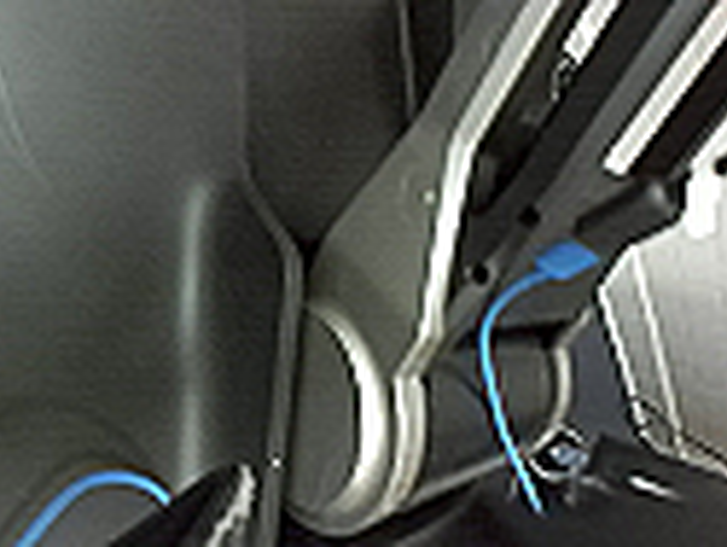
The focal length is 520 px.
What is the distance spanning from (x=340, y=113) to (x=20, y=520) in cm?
31.2

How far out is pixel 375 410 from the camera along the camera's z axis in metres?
0.232

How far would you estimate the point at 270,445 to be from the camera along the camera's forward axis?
0.253 m

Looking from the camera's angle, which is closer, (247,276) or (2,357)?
(2,357)

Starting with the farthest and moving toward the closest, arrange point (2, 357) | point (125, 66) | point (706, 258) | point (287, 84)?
1. point (706, 258)
2. point (287, 84)
3. point (125, 66)
4. point (2, 357)

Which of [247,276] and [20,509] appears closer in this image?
[20,509]

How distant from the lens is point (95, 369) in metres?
0.218

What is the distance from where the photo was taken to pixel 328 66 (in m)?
0.380

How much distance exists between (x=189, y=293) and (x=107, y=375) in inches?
2.11

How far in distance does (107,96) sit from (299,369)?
0.158 metres

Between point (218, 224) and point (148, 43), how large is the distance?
92 millimetres

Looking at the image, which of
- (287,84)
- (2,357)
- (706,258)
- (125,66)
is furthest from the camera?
(706,258)

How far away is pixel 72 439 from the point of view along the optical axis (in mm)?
211

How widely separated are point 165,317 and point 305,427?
0.089m

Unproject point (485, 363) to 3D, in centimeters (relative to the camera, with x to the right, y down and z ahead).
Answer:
(6.1, 4.6, 27.0)

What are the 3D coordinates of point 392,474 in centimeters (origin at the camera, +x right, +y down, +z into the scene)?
(1.3, 9.0, 23.3)

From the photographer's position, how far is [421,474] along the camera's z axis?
0.798 ft

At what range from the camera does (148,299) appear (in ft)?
0.776

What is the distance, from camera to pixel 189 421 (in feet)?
0.820

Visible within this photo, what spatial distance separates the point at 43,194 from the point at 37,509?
131 millimetres

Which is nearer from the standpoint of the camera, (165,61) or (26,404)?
(26,404)

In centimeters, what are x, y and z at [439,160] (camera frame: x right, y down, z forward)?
(2.9, -4.4, 20.6)

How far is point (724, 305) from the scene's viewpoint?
1.083m
